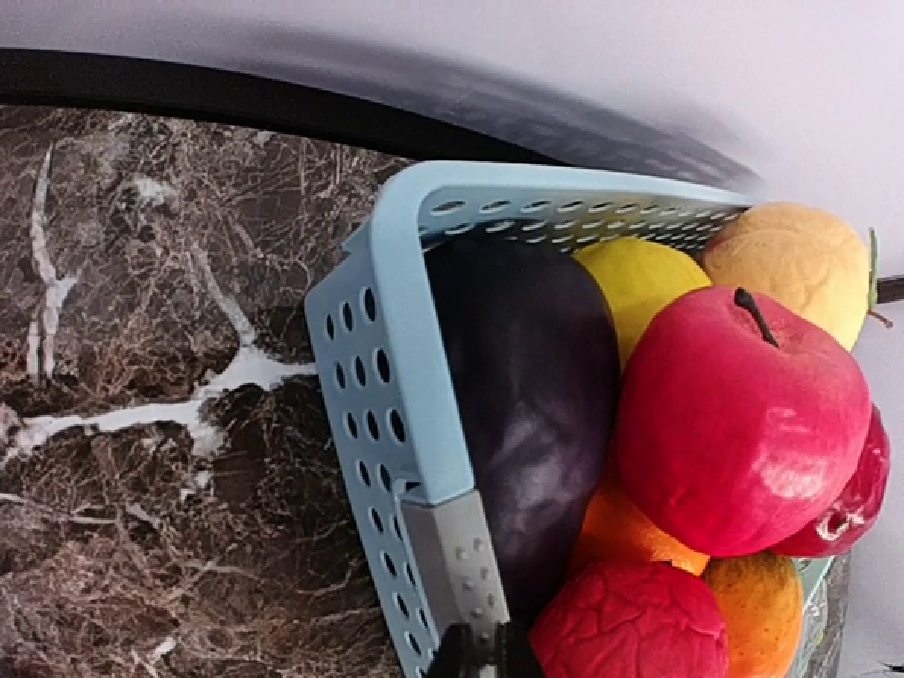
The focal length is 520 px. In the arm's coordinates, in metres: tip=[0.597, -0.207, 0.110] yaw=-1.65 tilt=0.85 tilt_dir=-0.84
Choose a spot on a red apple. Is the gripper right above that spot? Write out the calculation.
Red apple: pixel (745, 411)
Going straight down, the gripper lands at: (322, 565)
Offset right in the picture ~ 0.042 m
Offset up in the picture ~ 0.044 m
Picture right, in the arm's axes = (cos(yaw), sin(yaw)) = (cos(-1.65), sin(-1.65)) = (-0.079, -0.997)
Picture up, in the arm's axes = (-sin(yaw), cos(yaw)) = (0.997, -0.079)
Move = offset right * picture right + offset up * picture up = 0.042 * (-0.079, -0.997) + 0.044 * (0.997, -0.079) = (0.041, -0.045) m
Target = tip + move = (0.597, -0.207) + (0.041, -0.045) = (0.638, -0.252) m
Distance to move = sqrt(0.041**2 + (-0.045)**2) = 0.061 m
Lined up (within 0.02 m)? 0.061 >= 0.02, so no
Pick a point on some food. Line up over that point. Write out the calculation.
Food: pixel (629, 642)
Going straight down, the gripper lands at: (322, 565)
Offset right in the picture ~ 0.040 m
Offset up in the picture ~ -0.010 m
Picture right, in the arm's axes = (cos(yaw), sin(yaw)) = (cos(-1.65), sin(-1.65)) = (-0.079, -0.997)
Picture up, in the arm's axes = (-sin(yaw), cos(yaw)) = (0.997, -0.079)
Move = offset right * picture right + offset up * picture up = 0.040 * (-0.079, -0.997) + (-0.010) * (0.997, -0.079) = (-0.013, -0.039) m
Target = tip + move = (0.597, -0.207) + (-0.013, -0.039) = (0.584, -0.246) m
Distance to move = sqrt((-0.013)**2 + (-0.039)**2) = 0.041 m
Lined up before moving (within 0.02 m)? 0.041 >= 0.02, so no
